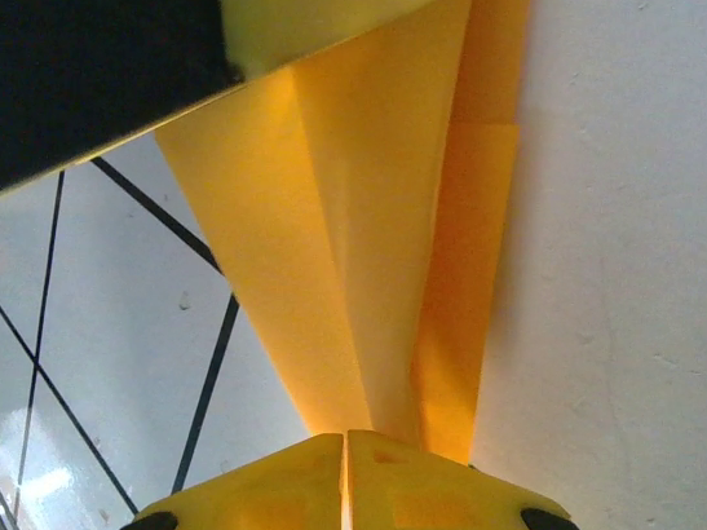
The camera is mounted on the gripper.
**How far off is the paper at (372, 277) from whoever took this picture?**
9.2 cm

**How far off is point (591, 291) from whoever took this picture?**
7.7 cm

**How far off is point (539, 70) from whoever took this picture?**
7.8 cm

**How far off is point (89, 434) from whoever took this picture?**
18.5 cm

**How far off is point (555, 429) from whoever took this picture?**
8.2 cm

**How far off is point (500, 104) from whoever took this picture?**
8.2 cm

